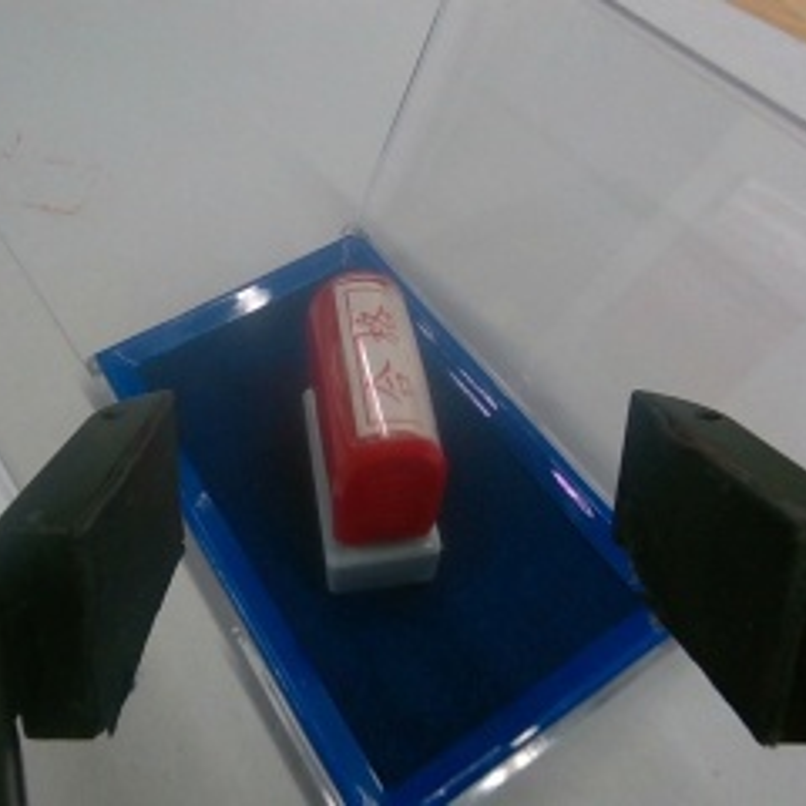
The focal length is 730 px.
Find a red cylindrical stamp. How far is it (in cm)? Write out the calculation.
Pixel: (367, 371)
Edges: (357, 272), (396, 538)
Apparent size = √((396 − 357)² + (538 − 272)²) = 269 px
True size ≈ 5.3 cm
Distance = focal length × true size ÷ apparent size = 730 × 5.3 ÷ 269 = 14.4 cm
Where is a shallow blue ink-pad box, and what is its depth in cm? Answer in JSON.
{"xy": [428, 673], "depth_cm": 14.8}
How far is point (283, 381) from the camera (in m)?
0.19
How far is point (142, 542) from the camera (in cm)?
8.5
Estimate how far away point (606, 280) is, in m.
0.19
